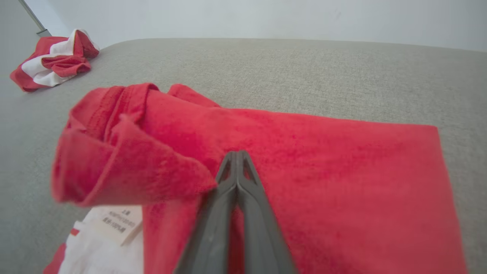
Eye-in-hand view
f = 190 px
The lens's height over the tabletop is 97 mm.
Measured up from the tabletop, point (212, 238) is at 35 mm.
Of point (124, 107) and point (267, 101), point (267, 101) is lower.
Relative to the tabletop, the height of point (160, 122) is 27 mm.
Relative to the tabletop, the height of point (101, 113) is 38 mm.
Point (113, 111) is 36 mm above the tabletop.
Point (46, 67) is 20 mm above the tabletop.
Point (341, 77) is 0 mm above the tabletop.
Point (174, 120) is 26 mm above the tabletop.
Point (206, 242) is 36 mm above the tabletop.
